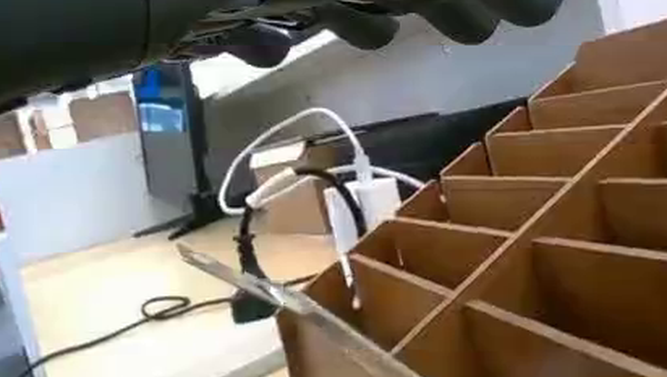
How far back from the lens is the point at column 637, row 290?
About 138 millimeters from the camera.
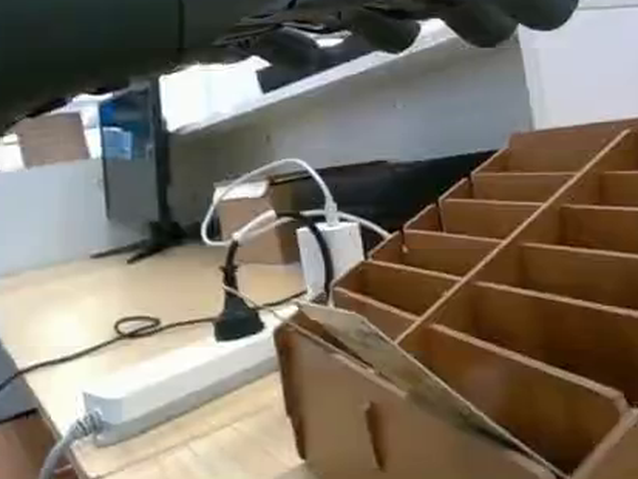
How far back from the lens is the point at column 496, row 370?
About 204 millimeters from the camera.
